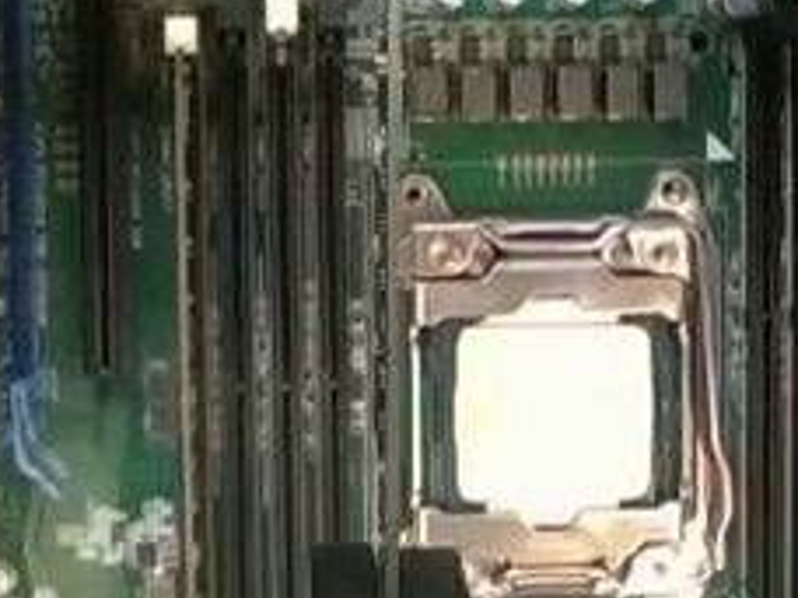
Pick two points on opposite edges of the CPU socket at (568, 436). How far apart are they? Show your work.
Real size: about 8.1 cm
Edge pixels: (560, 223), (575, 593)
Apparent size = sqrt((575 - 560)^2 + (593 - 223)^2) = 370 px
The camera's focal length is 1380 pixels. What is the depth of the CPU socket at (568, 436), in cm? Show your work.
Distance from the camera = focal length * real size / apparent size = 1380 * 8.1 / 370 = 30.2 cm
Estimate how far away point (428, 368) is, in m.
0.297
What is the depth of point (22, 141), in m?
0.296
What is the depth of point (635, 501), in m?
0.298
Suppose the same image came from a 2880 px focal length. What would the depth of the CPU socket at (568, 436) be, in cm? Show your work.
Distance from the camera = focal length * real size / apparent size = 2880 * 8.1 / 370 = 63.0 cm
